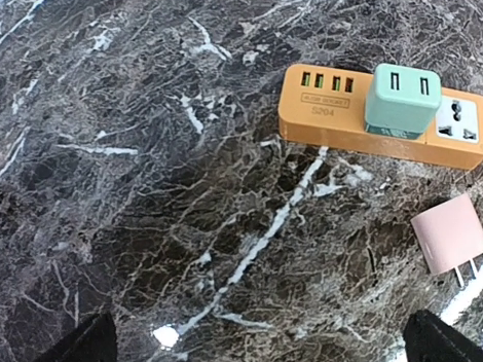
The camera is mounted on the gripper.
### Which of the gripper's sides, left or right, faces the green adapter at [403, 102] from the wrist camera's view?
Right.

### If the gripper and the pink cube adapter at [448, 230] were listed in the camera's left-to-right order, would the pink cube adapter at [448, 230] come first?
No.

### If this image were rotated 180 degrees, which side of the green adapter at [403, 102] would the gripper be on, left or right?
Right.

